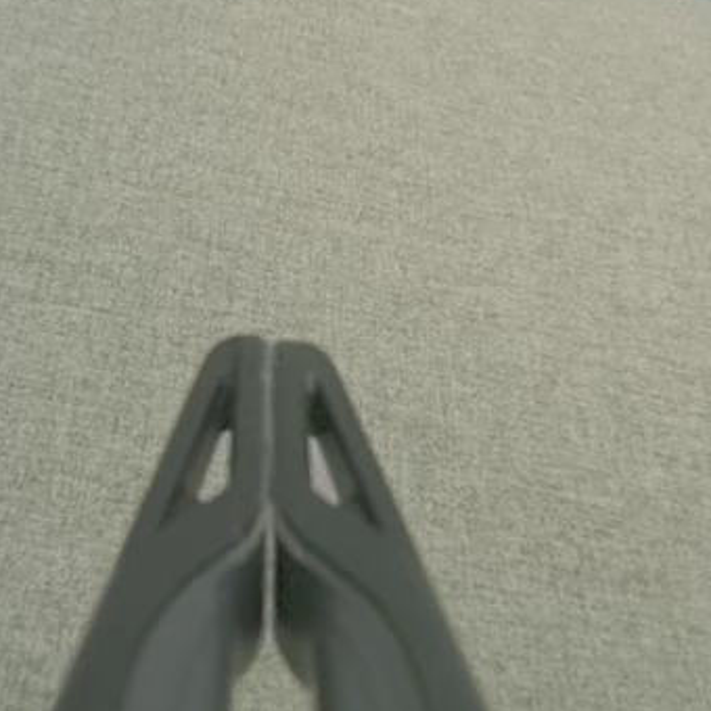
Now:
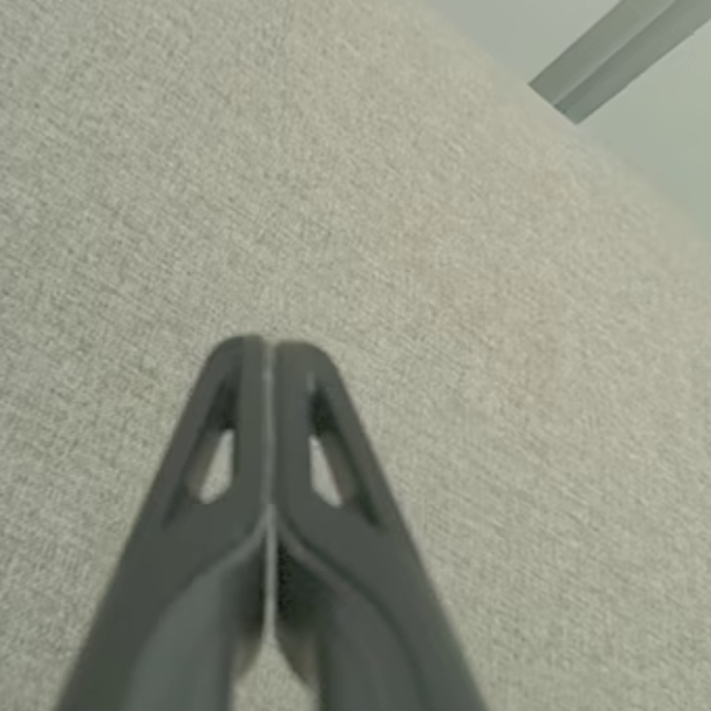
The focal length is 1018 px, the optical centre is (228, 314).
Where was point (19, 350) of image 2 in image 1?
[152, 394]
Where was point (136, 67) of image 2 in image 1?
[193, 105]
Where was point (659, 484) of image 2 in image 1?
out of view
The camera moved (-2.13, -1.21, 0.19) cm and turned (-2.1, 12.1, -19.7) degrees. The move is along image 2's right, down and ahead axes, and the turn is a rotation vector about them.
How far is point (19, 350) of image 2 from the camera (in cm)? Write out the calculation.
Match in image 1: (152, 394)
Lens distortion: small
With the camera's turn undone = (152, 394) rotated by (2.1, -12.1, 19.7) degrees = (-84, 290)
Disparity in x = -84 − 19 = -103 px
Pixels from centre = -84 − 228 = -312 px
Depth = (focal length × move right − pixels from centre × move ahead) ÷ disparity = (1018 × (-2.13) − (-312) × 0.19) ÷ (-103) = (-2168.34 − (-59.28)) ÷ (-103) = -2109.06 ÷ (-103) = 20.5 cm
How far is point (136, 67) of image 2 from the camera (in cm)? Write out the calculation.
Match in image 1: (193, 105)
Lens distortion: small
With the camera's turn undone = (193, 105) rotated by (2.1, -12.1, 19.7) degrees = (59, 24)
Disparity in x = 59 − 136 = -77 px
Pixels from centre = 59 − 228 = -169 px
Depth = (focal length × move right − pixels from centre × move ahead) ÷ disparity = (1018 × (-2.13) − (-169) × 0.19) ÷ (-77) = (-2168.34 − (-32.11)) ÷ (-77) = -2136.23 ÷ (-77) = 27.7 cm
